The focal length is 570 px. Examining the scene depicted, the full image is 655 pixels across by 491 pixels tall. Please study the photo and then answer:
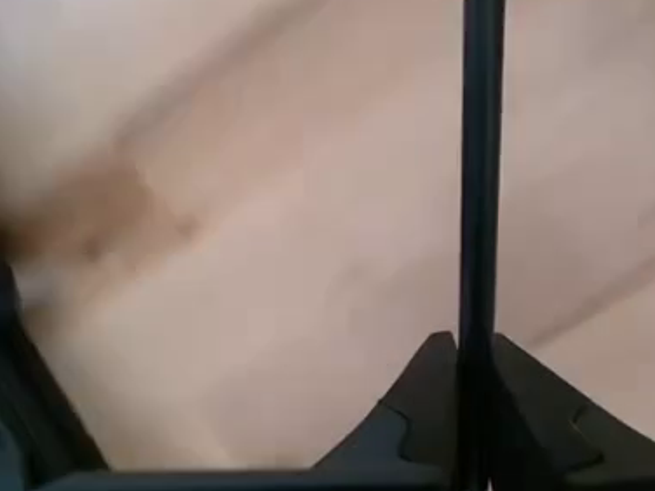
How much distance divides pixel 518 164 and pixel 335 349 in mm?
83

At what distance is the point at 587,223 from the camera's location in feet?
0.534

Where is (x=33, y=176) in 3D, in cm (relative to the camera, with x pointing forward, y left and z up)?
(20.9, 9.8, 2.3)

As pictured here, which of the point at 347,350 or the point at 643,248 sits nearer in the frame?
the point at 643,248

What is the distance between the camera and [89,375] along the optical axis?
210 mm

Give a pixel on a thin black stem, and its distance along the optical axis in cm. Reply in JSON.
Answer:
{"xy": [481, 190], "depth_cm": 8.3}

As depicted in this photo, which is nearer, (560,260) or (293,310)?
(560,260)

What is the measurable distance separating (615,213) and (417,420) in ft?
0.407

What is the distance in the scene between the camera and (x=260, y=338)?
0.194 metres

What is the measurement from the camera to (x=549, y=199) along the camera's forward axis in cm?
16.5

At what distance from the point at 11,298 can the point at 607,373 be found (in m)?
0.194

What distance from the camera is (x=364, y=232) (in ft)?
0.595

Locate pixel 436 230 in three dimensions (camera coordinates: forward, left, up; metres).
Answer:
(0.175, -0.034, 0.005)

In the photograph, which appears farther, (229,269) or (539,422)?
(229,269)

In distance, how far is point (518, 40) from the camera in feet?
0.533

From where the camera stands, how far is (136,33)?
19.4 cm

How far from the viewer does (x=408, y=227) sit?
177 millimetres

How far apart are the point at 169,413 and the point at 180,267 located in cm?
5.2
